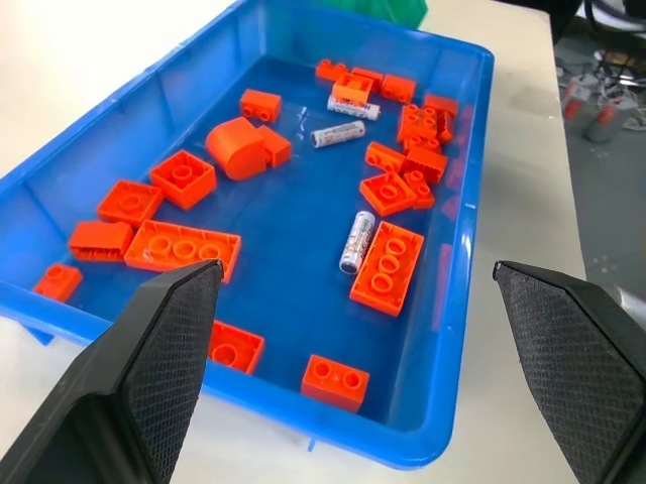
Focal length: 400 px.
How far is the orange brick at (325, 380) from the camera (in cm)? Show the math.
Physical span ≈ 2.9 cm
Edge pixels: (305, 373), (364, 394)
Span in the image = √((364 − 305)² + (394 − 373)²) = 63 px
Depth = focal length × physical span ÷ span in the image = 400 × 2.9 ÷ 63 = 18.4 cm
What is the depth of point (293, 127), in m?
0.324
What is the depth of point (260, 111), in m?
0.318
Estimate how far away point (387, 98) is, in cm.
36.6
